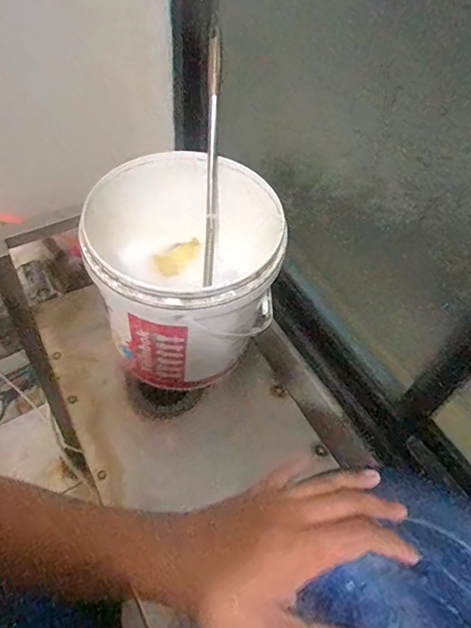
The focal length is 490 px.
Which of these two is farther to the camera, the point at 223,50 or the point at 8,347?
the point at 8,347

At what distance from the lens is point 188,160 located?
82.4cm

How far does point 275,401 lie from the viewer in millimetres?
910

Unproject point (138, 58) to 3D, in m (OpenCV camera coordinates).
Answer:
(-0.205, -0.542, 0.982)

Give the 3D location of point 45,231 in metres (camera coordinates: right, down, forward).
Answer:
(-0.337, -0.146, 0.835)

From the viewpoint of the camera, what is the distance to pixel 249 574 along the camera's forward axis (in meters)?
0.331

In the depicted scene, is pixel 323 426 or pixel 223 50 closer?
pixel 223 50

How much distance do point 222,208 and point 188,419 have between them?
1.225ft

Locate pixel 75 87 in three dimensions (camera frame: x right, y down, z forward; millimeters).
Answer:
(-347, -494, 1001)

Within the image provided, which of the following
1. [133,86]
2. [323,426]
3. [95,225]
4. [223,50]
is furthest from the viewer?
[133,86]

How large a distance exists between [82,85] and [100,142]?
27.1 centimetres

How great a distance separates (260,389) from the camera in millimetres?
908

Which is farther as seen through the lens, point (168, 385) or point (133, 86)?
point (133, 86)

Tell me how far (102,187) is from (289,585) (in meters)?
0.603

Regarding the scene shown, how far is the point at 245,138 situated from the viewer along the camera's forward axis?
0.776m

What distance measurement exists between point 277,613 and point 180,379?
545mm

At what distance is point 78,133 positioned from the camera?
1179 millimetres

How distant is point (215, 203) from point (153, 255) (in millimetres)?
179

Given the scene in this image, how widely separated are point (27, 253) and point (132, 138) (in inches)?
15.91

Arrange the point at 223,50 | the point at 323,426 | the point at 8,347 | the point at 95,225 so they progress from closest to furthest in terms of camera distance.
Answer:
the point at 223,50 → the point at 95,225 → the point at 323,426 → the point at 8,347

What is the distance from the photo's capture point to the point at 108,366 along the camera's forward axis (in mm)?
878

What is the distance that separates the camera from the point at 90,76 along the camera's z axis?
96.7cm

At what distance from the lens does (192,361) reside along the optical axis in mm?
854
